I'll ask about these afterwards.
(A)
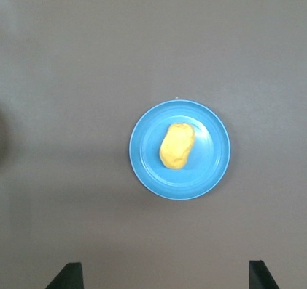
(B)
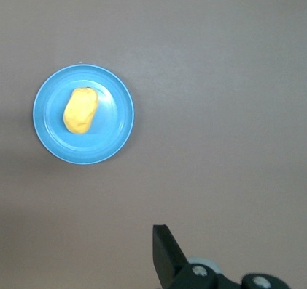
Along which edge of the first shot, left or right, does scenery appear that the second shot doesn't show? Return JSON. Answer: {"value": "left"}
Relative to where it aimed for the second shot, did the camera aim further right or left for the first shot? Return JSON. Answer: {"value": "left"}
